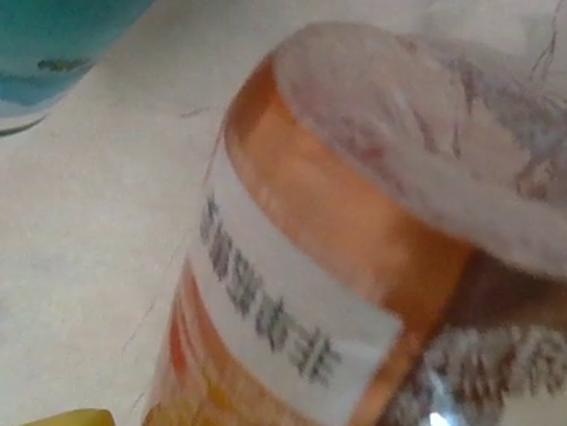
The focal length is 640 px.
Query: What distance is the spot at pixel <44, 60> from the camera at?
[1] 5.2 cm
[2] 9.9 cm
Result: 2
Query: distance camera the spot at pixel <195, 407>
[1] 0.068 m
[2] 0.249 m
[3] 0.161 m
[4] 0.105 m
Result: 1
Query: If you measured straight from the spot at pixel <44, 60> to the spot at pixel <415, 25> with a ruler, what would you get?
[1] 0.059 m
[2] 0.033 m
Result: 1
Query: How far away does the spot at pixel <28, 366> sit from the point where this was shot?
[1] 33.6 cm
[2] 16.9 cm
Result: 2
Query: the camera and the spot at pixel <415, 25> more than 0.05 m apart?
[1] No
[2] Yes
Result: 2
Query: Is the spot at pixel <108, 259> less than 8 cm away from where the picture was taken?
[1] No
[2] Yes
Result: 1
